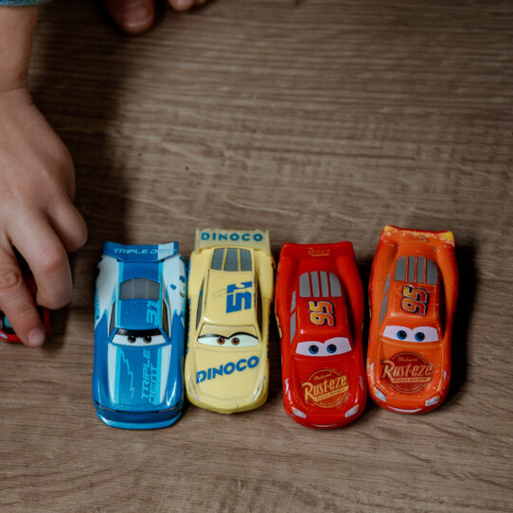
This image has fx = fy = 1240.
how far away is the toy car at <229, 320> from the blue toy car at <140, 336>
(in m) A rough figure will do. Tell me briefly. They're about 0.04 meters apart.
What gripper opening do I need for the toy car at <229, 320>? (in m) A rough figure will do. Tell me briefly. Roughly 0.03 meters.
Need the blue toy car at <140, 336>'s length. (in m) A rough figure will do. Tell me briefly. It's about 0.08 meters long.
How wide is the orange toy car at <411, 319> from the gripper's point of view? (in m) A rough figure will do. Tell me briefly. Maybe 0.04 meters.
